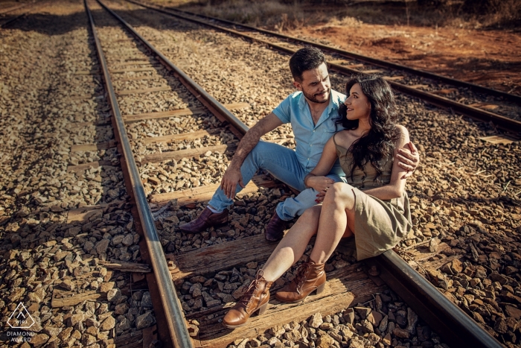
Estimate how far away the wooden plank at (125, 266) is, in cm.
280.1
